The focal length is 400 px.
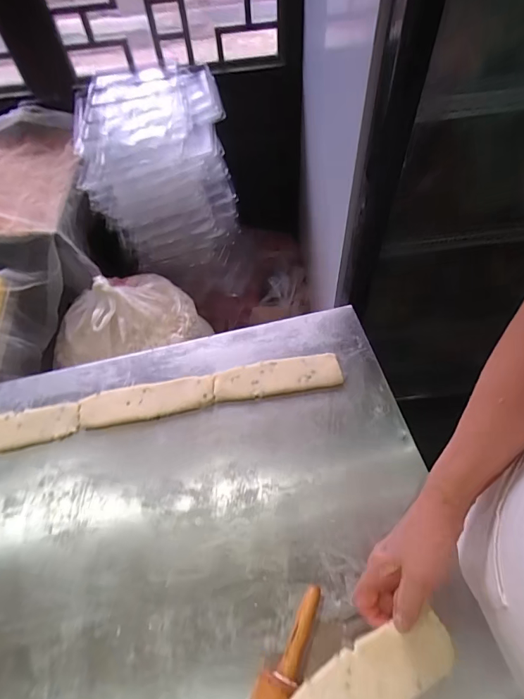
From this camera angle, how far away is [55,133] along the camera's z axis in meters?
0.963

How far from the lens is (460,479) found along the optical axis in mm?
370

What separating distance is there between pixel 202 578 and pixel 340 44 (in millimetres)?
1134

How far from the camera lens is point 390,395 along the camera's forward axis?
1.987ft

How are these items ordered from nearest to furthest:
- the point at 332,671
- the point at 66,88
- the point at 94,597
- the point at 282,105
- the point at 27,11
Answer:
the point at 332,671 < the point at 94,597 < the point at 27,11 < the point at 66,88 < the point at 282,105

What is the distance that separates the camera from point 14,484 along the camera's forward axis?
0.560 metres

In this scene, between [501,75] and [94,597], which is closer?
[94,597]

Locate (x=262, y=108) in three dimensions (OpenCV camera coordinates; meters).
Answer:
(0.001, -0.653, 1.078)

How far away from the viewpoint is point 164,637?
455 mm

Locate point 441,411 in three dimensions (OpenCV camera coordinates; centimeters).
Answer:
(56.1, 19.4, 123.8)

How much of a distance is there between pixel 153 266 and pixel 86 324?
0.893 feet

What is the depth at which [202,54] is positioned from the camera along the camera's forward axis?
96.5 centimetres

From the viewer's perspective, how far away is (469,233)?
0.816 m

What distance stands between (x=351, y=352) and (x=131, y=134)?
635 mm

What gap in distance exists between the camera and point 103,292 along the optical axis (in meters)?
0.815

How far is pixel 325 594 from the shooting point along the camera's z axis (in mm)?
471

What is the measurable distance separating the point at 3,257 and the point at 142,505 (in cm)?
61.2

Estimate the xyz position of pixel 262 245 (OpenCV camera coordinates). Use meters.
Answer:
(0.001, -0.340, 1.298)

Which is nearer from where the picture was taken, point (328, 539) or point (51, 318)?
point (328, 539)

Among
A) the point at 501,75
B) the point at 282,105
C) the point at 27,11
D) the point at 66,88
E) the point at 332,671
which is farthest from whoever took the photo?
the point at 282,105

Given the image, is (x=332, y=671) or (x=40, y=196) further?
(x=40, y=196)

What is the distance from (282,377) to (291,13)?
85.6 centimetres

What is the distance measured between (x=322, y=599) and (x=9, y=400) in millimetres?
538
